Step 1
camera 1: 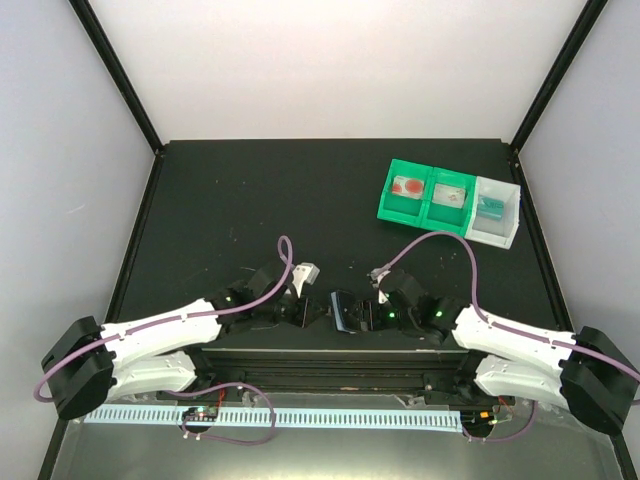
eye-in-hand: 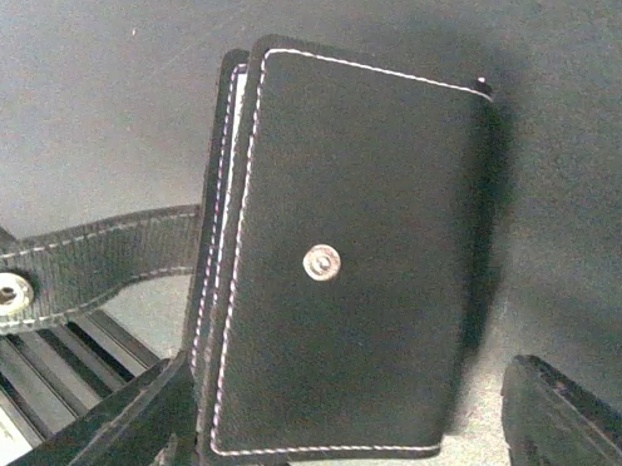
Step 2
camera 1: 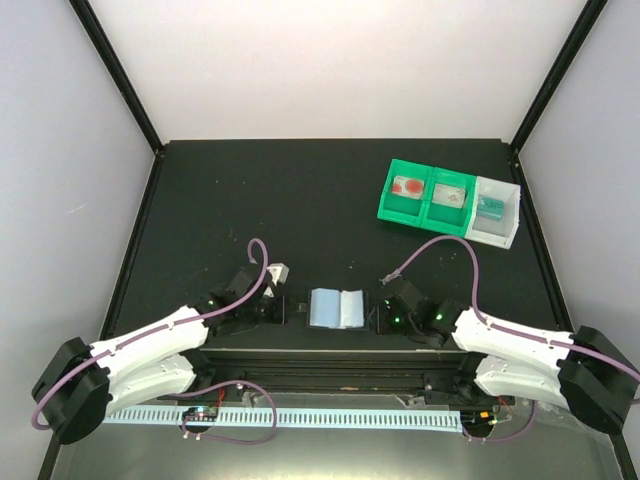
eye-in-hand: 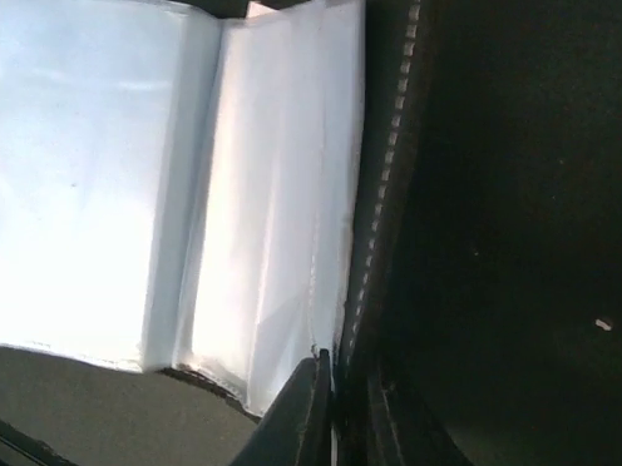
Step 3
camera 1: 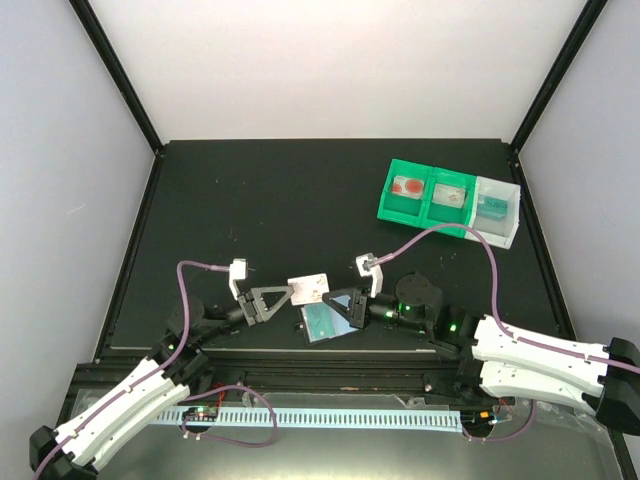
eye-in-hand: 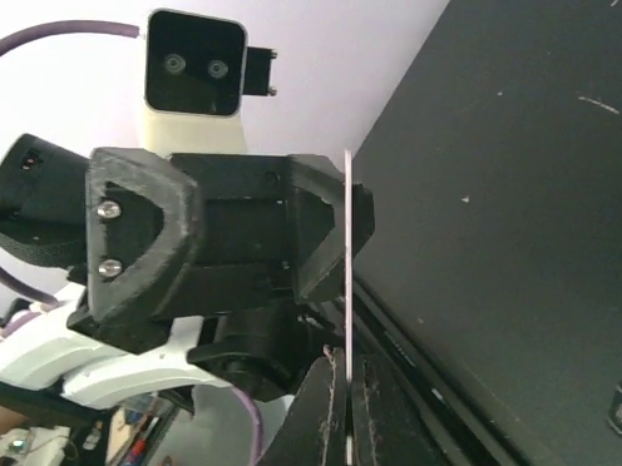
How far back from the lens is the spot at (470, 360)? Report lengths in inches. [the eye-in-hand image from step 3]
14.0
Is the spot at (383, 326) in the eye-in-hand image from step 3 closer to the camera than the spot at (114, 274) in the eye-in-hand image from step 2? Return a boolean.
false
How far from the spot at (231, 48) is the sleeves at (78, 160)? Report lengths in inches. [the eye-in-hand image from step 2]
1.8
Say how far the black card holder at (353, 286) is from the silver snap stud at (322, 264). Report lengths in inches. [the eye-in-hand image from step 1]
0.4
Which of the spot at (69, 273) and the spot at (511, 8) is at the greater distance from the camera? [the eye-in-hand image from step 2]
spot at (69, 273)
